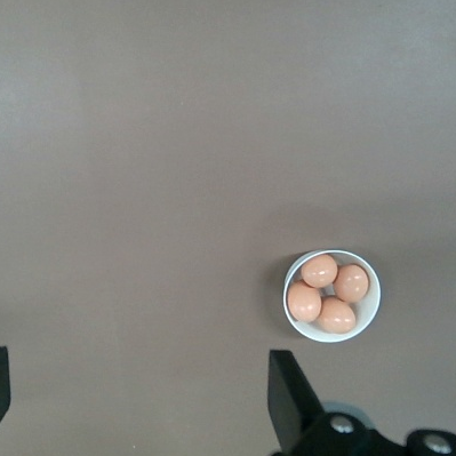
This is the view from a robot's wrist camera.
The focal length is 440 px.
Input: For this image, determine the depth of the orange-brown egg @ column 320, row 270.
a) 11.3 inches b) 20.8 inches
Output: b
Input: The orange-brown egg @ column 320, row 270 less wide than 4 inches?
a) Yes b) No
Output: a
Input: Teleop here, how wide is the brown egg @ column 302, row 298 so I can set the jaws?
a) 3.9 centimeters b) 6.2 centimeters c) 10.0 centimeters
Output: a
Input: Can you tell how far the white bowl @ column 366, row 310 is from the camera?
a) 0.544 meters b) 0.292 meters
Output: a
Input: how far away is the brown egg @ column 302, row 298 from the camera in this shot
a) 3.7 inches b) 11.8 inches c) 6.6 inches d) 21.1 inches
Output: d
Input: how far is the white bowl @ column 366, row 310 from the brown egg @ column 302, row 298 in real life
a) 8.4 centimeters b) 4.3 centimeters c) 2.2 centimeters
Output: a
